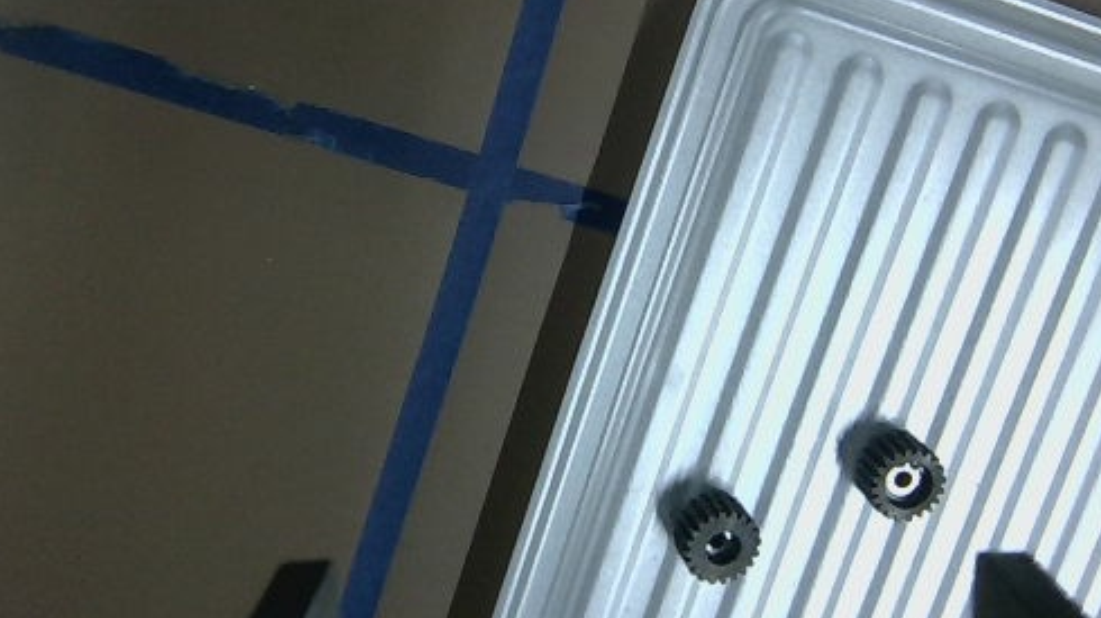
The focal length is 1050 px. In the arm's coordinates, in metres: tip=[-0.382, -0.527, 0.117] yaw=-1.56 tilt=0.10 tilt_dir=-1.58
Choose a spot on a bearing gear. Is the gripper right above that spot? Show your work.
Bearing gear: pixel (713, 531)
Where the gripper would land: (573, 382)
Offset right in the picture ≈ 0.036 m
Offset up in the picture ≈ -0.041 m
Picture right, in the arm's axes = (cos(yaw), sin(yaw)) = (cos(-1.56), sin(-1.56)) = (0.011, -1.000)
Picture up, in the arm's axes = (-sin(yaw), cos(yaw)) = (1.000, 0.011)
Move = offset right × picture right + offset up × picture up = 0.036 × (0.011, -1.000) + (-0.041) × (1.000, 0.011) = (-0.041, -0.036) m
New position = tip + move = (-0.382, -0.527) + (-0.041, -0.036) = (-0.423, -0.563) m
Length of the move = √((-0.041)² + (-0.036)²) = 0.055 m
Lined up (within 0.02 m)? 0.055 ≥ 0.02, so no
